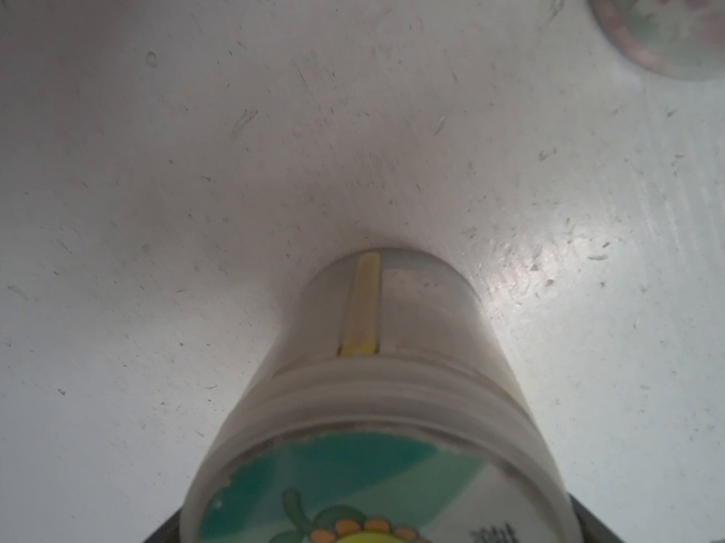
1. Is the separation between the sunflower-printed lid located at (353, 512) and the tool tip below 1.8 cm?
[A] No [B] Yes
A
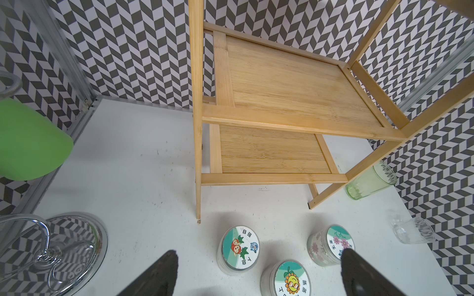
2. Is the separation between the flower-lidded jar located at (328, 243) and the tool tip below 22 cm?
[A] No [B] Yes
A
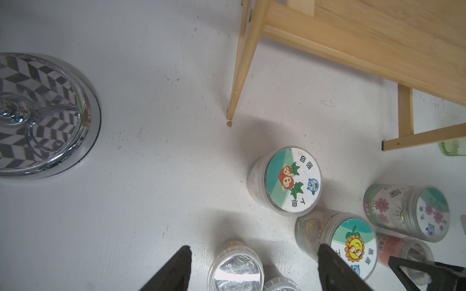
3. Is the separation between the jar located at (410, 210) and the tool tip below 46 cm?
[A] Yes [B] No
A
